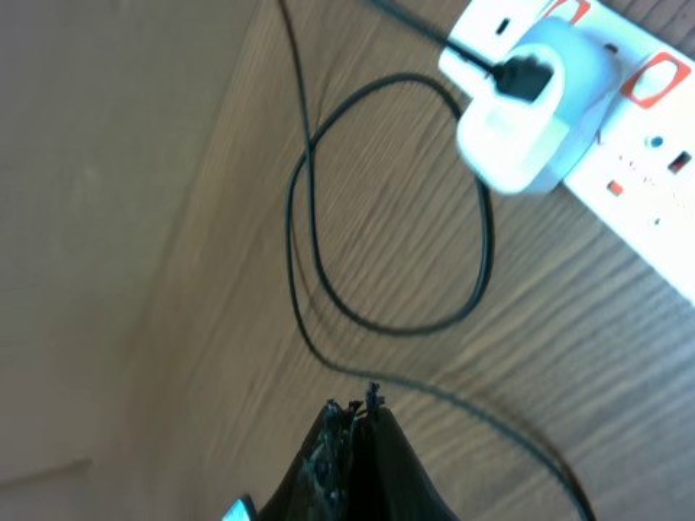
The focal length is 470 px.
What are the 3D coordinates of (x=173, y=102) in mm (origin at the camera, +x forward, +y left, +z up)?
(497, 182, 166)

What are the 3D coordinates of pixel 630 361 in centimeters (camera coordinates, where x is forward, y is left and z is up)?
(21.5, -13.4, -4.8)

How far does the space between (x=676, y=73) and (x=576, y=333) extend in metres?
0.12

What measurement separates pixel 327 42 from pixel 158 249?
15.73 inches

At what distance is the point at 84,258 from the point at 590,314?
0.59 m

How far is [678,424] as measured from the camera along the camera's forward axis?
0.20 meters

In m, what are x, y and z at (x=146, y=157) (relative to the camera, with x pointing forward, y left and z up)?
(0.534, 0.224, 0.116)

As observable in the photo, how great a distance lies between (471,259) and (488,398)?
0.08 meters

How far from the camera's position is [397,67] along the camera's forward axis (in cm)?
31.9

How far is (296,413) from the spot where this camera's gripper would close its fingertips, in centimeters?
35.1

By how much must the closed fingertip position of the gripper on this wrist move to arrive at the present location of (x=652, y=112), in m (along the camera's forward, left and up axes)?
(0.087, -0.118, 0.094)

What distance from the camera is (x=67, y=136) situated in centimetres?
47.8

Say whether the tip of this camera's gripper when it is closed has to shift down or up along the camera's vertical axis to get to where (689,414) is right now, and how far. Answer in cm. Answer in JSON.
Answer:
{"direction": "down", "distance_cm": 3.3}

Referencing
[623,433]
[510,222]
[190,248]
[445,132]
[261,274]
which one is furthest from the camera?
[190,248]

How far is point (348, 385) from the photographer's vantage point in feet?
1.21

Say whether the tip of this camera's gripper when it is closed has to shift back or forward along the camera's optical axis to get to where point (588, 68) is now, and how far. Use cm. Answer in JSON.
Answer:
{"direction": "forward", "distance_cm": 7.7}

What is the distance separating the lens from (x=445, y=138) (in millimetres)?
292

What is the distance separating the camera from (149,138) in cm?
51.8

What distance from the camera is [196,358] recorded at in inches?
23.14

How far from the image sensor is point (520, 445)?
26.0 cm

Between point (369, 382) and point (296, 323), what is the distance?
99 mm

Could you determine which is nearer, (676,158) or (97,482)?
(676,158)

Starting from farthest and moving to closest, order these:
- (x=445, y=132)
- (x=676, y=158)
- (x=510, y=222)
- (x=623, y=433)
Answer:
(x=445, y=132), (x=510, y=222), (x=623, y=433), (x=676, y=158)

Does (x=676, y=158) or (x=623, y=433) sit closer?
(x=676, y=158)

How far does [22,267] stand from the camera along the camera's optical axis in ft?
1.89

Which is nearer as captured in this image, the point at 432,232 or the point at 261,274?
the point at 432,232

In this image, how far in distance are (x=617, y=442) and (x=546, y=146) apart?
0.15 metres
